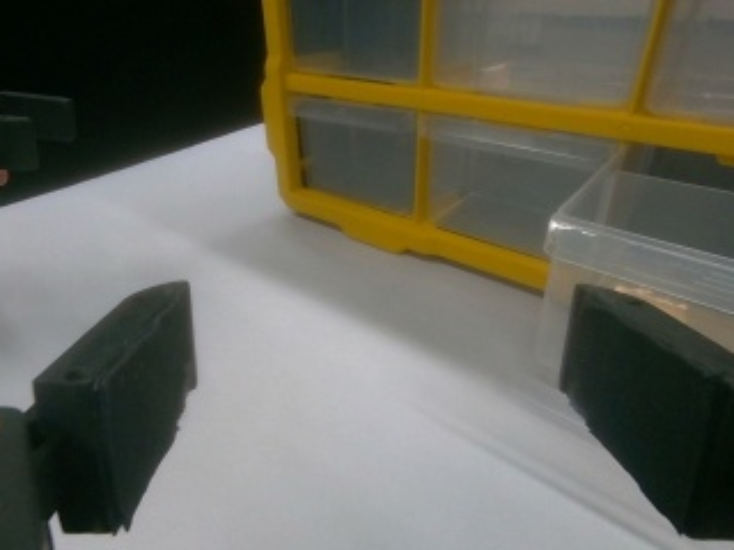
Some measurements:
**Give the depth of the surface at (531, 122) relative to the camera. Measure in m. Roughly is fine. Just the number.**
0.28

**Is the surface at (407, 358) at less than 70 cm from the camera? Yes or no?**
Yes.

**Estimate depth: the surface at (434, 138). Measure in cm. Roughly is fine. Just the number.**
32

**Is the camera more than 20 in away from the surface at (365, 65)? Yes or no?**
No.

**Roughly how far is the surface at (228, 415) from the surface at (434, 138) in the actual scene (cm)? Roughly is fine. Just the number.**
21

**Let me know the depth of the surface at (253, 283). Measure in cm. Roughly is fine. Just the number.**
35

